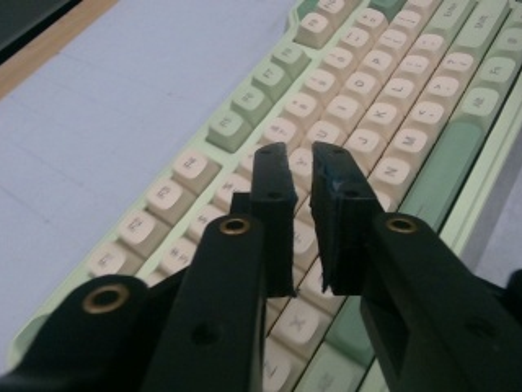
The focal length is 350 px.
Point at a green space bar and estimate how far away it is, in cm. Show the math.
Location: (431, 198)
Edge pixels: (425, 162), (462, 180)
Span in pixels = sqrt((462 - 425)^2 + (180 - 162)^2) = 41 px
Real span: about 1.7 cm
Depth = focal length * real span / span in pixels = 350 * 1.7 / 41 = 14.5 cm
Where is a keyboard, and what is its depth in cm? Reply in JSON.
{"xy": [402, 79], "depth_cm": 18.1}
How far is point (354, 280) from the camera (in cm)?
8.8
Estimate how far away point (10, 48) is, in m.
1.264
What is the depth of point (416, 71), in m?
0.182
